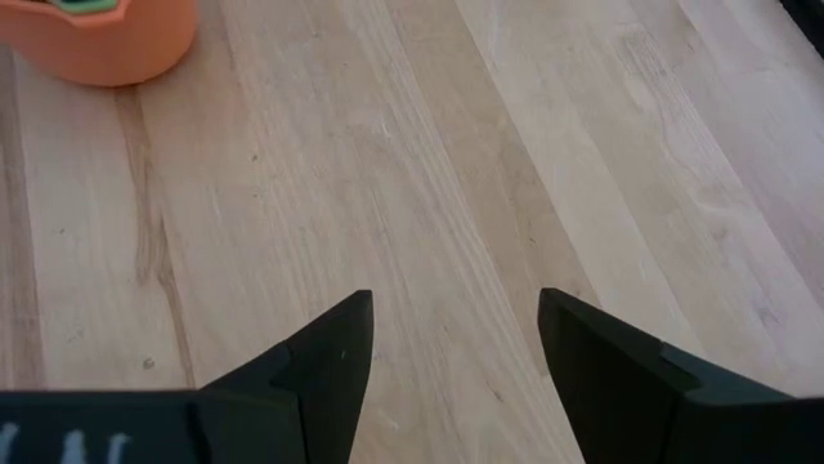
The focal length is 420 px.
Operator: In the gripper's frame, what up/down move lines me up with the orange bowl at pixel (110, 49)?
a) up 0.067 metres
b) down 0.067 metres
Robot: a)
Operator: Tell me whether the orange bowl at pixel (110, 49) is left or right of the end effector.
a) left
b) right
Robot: a)
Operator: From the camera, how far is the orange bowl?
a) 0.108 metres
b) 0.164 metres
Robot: b)
